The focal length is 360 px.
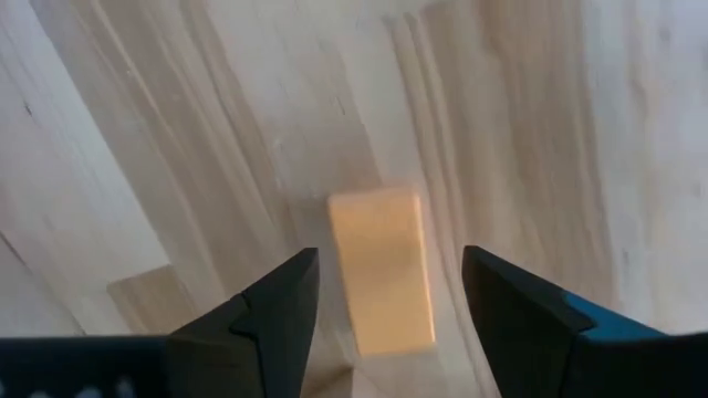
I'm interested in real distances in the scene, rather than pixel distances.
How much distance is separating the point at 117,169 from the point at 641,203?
0.195 meters

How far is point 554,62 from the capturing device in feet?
0.389

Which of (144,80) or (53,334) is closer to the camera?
(144,80)

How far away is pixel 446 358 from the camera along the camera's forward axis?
0.508ft

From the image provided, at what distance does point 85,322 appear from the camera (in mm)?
150

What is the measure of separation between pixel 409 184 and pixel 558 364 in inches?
3.11

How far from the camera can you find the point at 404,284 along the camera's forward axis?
5.00 inches

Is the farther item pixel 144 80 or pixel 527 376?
pixel 144 80

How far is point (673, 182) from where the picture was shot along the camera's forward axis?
13.1 centimetres

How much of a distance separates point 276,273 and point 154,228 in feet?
0.258

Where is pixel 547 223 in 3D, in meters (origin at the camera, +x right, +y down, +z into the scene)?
(0.071, 0.009, 0.136)

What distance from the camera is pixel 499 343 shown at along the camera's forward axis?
83mm

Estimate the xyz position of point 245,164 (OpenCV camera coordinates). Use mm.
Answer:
(-42, -13, 129)

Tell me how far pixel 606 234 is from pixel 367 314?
0.318 ft

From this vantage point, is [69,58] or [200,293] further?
[200,293]

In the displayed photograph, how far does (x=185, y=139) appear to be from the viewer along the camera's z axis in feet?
0.416

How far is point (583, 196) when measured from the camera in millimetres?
133

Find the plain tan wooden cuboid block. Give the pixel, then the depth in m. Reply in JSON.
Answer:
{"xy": [381, 271], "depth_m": 0.126}
